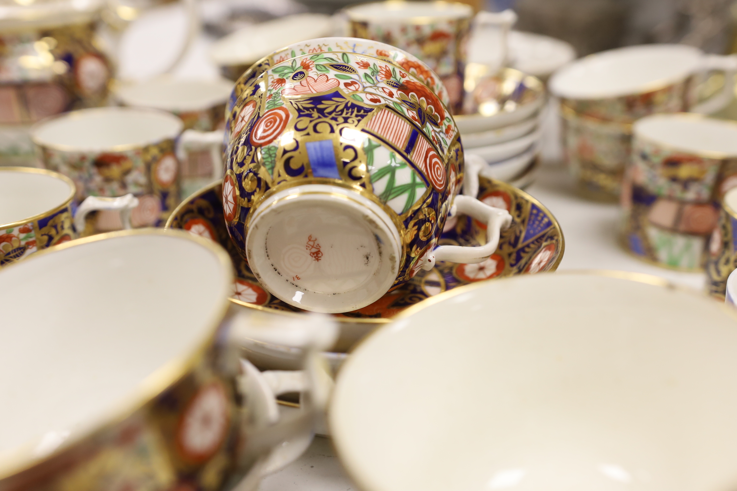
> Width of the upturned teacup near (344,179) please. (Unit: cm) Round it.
9
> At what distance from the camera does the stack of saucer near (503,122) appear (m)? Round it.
0.39
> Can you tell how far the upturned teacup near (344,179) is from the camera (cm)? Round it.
28
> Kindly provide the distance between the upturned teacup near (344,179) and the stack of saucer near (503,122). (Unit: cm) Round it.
14
